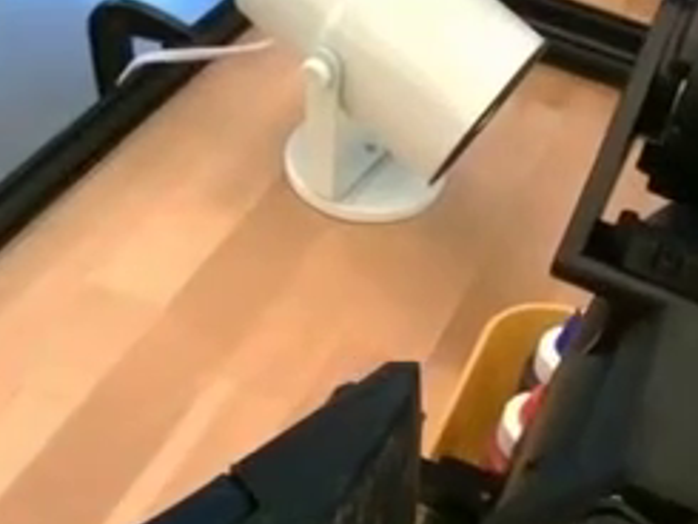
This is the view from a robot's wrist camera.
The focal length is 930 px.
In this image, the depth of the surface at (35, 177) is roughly 562 mm.
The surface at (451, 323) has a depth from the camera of 522 mm.
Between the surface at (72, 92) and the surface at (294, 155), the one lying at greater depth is the surface at (72, 92).
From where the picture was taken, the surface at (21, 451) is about 455 mm away.
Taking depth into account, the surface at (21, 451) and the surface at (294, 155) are 241 mm apart.
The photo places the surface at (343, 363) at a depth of 500 mm.
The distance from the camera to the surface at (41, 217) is 560 mm.
